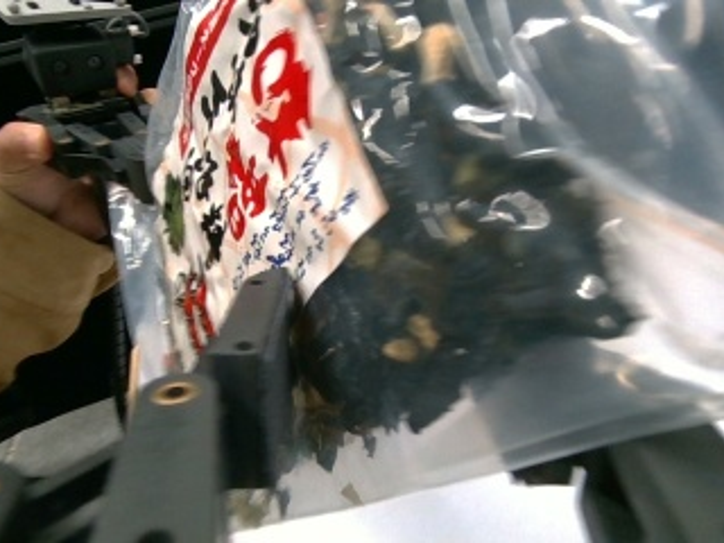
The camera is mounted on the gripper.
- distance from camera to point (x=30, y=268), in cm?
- Roughly 31.0 centimeters.
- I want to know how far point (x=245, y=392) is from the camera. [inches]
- Roughly 3.0 inches.
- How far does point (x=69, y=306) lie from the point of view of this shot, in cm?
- Roughly 33.3 centimeters.
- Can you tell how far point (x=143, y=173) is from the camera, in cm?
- Roughly 22.5 centimeters.
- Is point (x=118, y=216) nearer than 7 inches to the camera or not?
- No.
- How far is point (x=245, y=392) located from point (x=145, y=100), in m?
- Roughly 0.285 meters.
